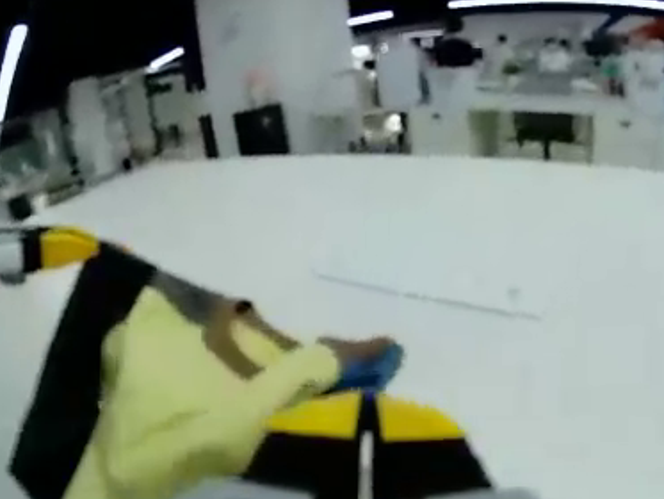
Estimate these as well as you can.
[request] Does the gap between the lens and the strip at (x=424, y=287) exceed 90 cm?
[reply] no
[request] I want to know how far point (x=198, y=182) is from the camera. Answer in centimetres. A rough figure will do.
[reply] approximately 117 cm
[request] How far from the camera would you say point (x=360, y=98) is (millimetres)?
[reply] approximately 2518 mm
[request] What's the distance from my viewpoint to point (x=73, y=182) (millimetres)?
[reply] approximately 4645 mm
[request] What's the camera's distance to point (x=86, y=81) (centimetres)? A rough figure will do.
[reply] approximately 447 cm
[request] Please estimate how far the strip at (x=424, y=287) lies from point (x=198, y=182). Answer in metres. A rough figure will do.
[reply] approximately 0.97 m
